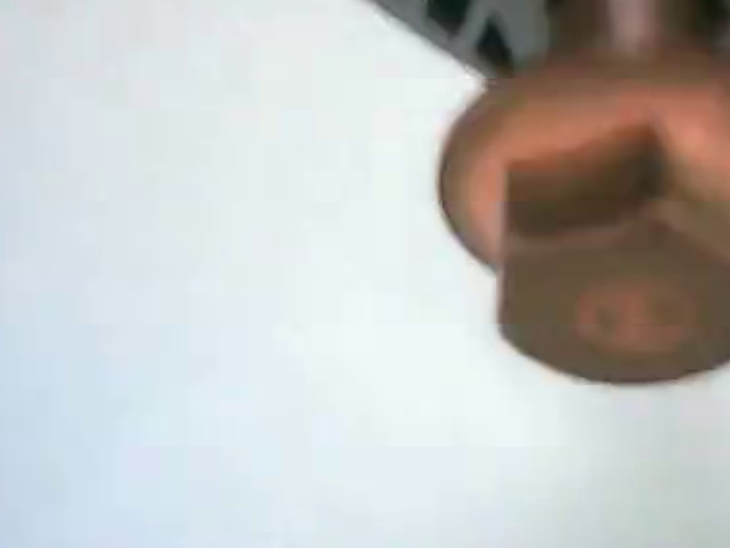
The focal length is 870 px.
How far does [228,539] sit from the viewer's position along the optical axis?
8.20 inches

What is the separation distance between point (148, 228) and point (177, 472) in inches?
2.44

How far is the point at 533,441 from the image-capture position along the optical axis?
18.7 cm

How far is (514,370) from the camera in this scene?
0.18 meters

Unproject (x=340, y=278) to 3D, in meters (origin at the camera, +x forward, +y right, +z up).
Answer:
(0.169, -0.005, -0.001)

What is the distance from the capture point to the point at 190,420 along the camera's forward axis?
0.19 m

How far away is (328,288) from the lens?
0.17 meters

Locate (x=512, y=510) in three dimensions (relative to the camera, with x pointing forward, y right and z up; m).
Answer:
(0.198, 0.033, -0.053)

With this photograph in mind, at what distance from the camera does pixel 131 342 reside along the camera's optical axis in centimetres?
18.1

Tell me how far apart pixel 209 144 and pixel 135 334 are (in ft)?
0.15

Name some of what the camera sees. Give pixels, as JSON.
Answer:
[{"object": "bolt", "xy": [637, 213]}]

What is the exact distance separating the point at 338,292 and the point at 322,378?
0.071 ft

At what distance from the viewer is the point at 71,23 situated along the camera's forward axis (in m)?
0.15

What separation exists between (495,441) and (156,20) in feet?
0.36

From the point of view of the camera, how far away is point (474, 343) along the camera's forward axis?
175 mm
